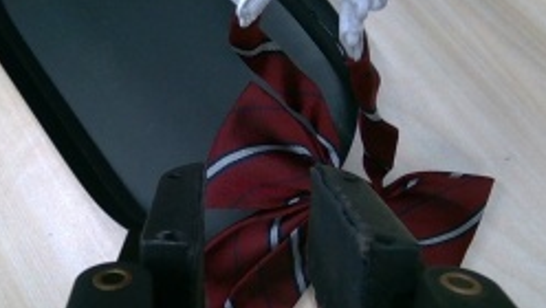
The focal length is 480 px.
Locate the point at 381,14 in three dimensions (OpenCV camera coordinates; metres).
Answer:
(0.058, -0.076, 0.271)

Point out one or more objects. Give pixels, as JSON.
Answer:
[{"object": "bow tie", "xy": [274, 124]}]

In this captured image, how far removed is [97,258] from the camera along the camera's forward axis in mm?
257

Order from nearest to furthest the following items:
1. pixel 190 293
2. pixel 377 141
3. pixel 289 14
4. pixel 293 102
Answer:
1. pixel 190 293
2. pixel 293 102
3. pixel 377 141
4. pixel 289 14

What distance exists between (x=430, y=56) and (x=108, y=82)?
17.9 centimetres

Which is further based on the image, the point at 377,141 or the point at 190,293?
the point at 377,141

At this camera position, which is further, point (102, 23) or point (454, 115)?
point (102, 23)

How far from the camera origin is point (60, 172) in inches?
10.52

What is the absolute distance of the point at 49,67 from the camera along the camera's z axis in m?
0.280

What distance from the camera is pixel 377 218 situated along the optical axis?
7.9cm

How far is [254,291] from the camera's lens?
22.8cm

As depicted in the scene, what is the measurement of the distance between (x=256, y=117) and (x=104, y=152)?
0.108m

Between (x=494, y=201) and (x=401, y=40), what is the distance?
0.094m

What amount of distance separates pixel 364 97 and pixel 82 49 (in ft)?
0.548

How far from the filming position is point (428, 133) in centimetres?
25.7

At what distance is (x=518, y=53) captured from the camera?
0.262 meters

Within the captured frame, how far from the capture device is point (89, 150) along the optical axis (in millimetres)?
268

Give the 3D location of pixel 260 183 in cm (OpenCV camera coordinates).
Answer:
(-0.6, 1.3, 20.8)
